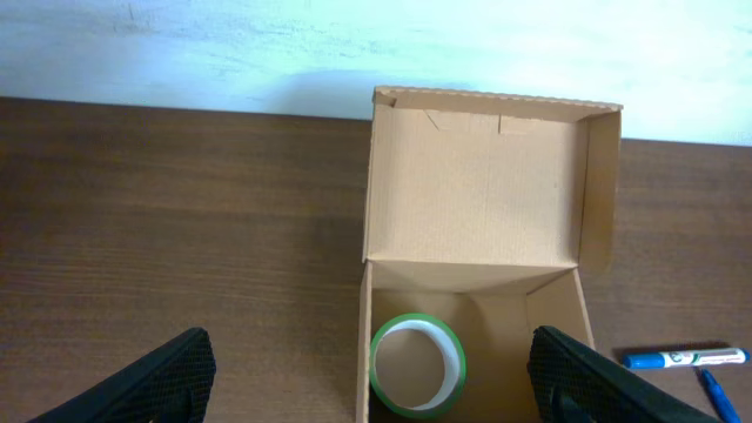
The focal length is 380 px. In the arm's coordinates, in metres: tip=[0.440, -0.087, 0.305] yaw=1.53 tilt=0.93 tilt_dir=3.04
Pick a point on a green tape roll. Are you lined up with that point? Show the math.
Green tape roll: pixel (418, 322)
Going straight down, the gripper lands at: (348, 390)
Error right in the picture ≈ 0.063 m
Error up in the picture ≈ 0.059 m
Picture right, in the arm's axes = (cos(yaw), sin(yaw)) = (cos(1.53), sin(1.53)) = (0.041, 0.999)
Picture up, in the arm's axes = (-sin(yaw), cos(yaw)) = (-0.999, 0.041)
Move = error right × picture right + error up × picture up = 0.063 × (0.041, 0.999) + 0.059 × (-0.999, 0.041) = (-0.056, 0.065) m
Target = tip + move = (0.440, -0.087) + (-0.056, 0.065) = (0.384, -0.022) m
Distance to move = √((-0.056)² + 0.065²) = 0.086 m
Lined up (within 0.02 m)? 0.086 ≥ 0.02, so no
